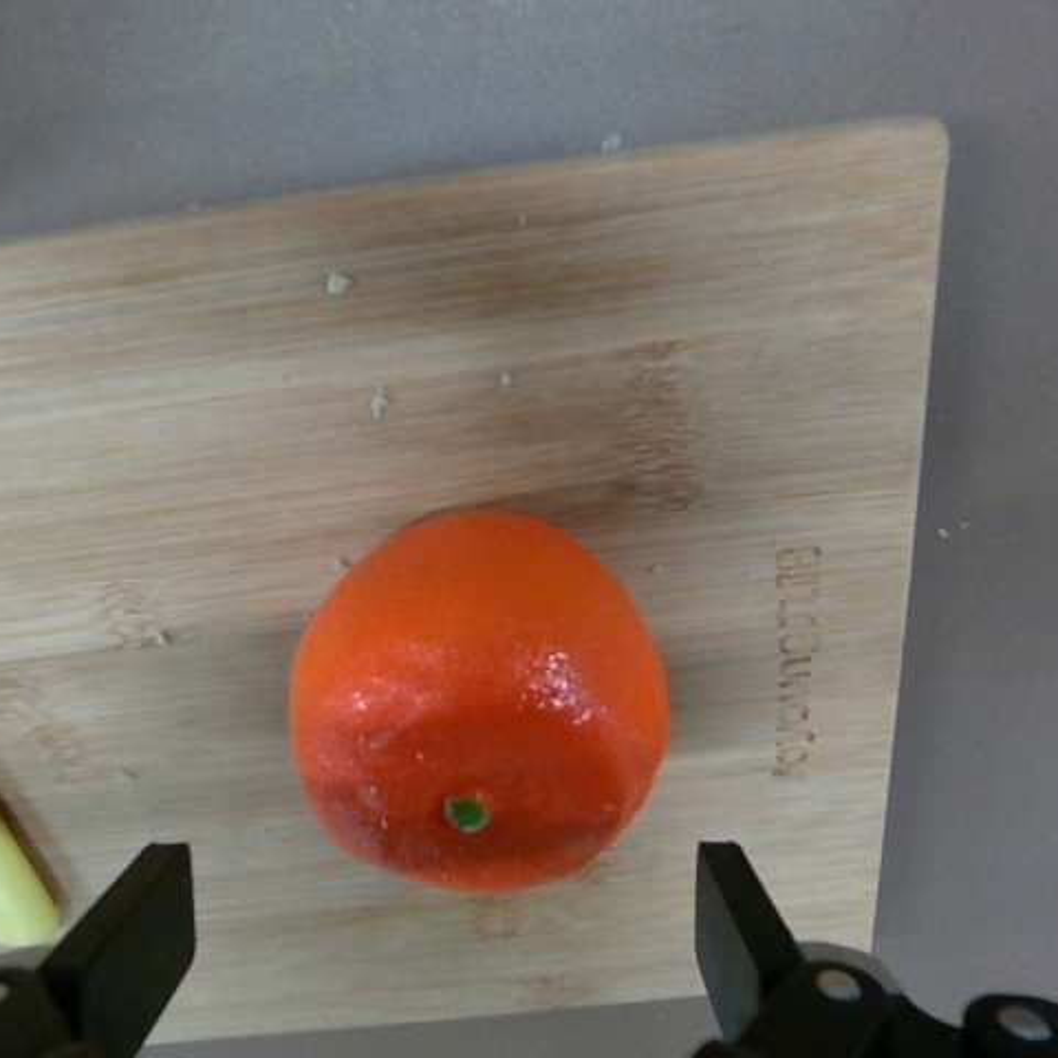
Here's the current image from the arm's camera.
Prompt: Would the gripper, opening to 0.04 m, be wide enough for the orange located at (481,702)?
Response: no

Prompt: In the wrist camera image, which vertical direction is the orange located at (481,702) from the cutting board located at (450,331)? Reply with down or up.
Response: down

